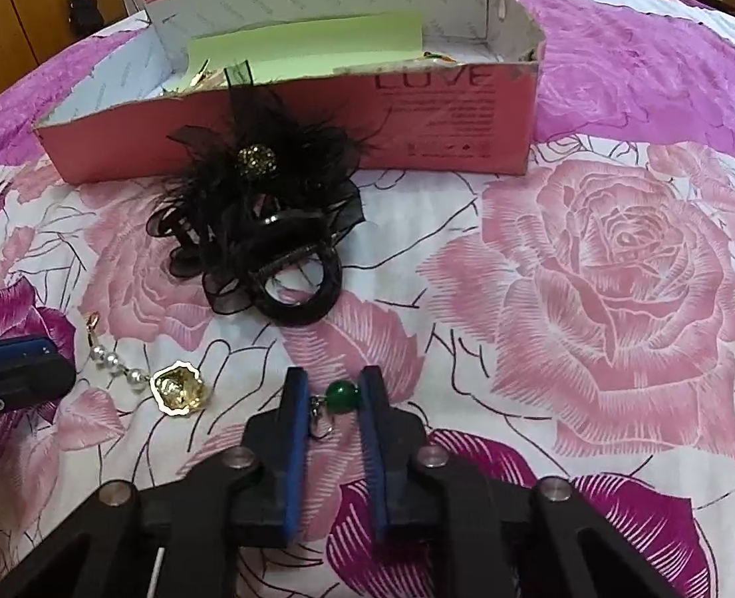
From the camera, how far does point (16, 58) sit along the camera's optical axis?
111.9 cm

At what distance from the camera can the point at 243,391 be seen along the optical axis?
115 millimetres

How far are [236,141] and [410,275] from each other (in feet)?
0.26

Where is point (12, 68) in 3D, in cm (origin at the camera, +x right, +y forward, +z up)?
(-163.4, 112.0, 106.7)

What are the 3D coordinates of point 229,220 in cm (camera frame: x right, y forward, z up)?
(-4.2, 11.9, 2.4)

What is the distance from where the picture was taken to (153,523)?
61 millimetres

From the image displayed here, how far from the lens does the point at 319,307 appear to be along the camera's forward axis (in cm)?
13.0

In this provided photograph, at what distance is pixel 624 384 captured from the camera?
0.328ft

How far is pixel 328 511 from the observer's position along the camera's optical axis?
0.295ft

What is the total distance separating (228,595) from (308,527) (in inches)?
1.64

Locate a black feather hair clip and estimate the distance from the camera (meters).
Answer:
(263, 202), 0.121 meters

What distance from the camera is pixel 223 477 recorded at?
0.07 meters

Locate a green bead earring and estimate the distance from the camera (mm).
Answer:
(344,393), 107 mm

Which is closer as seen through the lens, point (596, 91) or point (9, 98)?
point (596, 91)

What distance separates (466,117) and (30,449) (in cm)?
20.6

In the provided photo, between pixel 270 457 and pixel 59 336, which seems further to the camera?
pixel 59 336

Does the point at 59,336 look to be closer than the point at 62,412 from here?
No

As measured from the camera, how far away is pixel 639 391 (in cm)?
9.8

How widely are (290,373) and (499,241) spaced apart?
82mm
